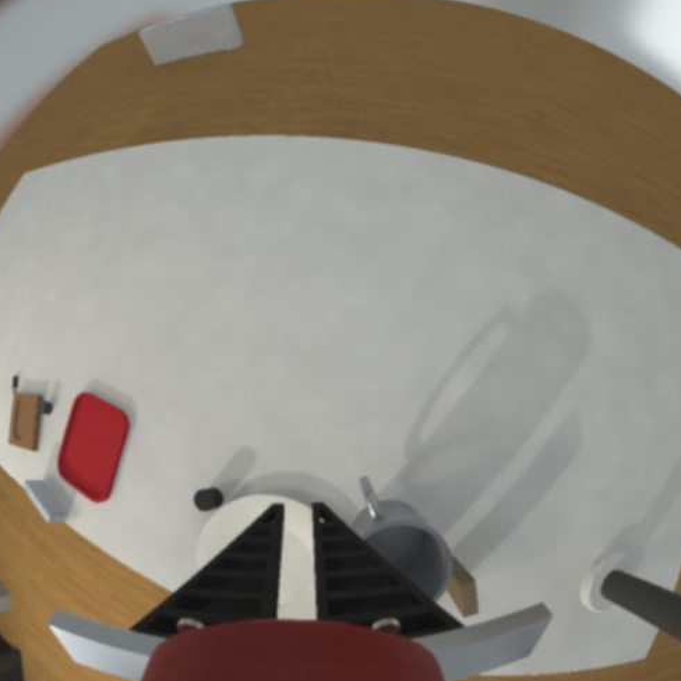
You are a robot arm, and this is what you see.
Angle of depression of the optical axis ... 71 degrees
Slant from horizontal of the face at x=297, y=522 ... 16 degrees
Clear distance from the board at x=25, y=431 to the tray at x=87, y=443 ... 7.4 cm
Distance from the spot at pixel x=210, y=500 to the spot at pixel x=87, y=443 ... 24.4 cm
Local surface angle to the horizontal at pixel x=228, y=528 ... 16 degrees
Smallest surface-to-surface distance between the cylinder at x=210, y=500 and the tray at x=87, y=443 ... 14.6 cm
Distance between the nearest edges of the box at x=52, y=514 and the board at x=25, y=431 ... 5.3 cm
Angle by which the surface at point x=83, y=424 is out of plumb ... 90 degrees
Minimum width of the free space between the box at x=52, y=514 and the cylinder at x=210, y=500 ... 26.9 cm
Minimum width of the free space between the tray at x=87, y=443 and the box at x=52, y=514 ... 4.9 cm
